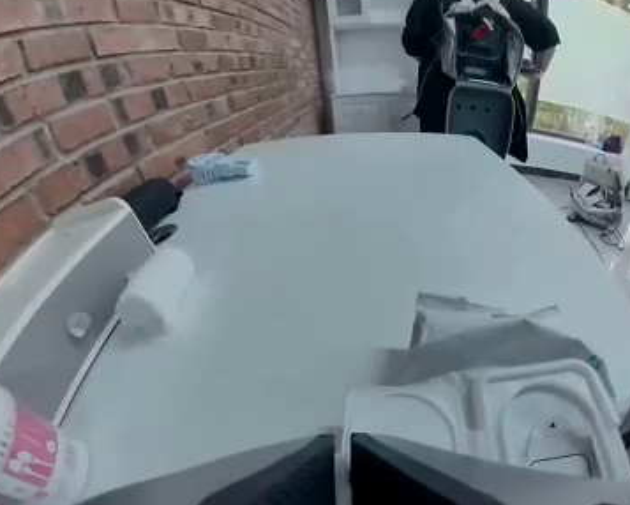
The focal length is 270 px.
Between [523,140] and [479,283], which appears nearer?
[479,283]

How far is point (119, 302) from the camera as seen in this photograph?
175mm

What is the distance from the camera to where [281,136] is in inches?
46.20

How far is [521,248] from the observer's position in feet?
0.729

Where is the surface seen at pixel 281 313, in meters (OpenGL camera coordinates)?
(-0.025, -0.045, -0.193)

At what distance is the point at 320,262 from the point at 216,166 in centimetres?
34.3

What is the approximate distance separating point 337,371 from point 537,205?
0.349 m

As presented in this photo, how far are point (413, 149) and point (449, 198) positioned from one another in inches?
9.72

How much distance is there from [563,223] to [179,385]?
1.412ft

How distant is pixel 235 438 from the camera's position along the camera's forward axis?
0.120 m

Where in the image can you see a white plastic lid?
(484, 414)

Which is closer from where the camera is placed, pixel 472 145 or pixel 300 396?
pixel 300 396

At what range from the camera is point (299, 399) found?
135 millimetres

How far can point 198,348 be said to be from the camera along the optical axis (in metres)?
0.176

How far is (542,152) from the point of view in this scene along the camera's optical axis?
7.053ft

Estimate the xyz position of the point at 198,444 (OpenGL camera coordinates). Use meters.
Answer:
(-0.068, -0.103, -0.119)

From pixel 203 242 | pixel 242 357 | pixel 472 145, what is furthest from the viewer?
pixel 472 145

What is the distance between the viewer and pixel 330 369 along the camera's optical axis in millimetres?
148
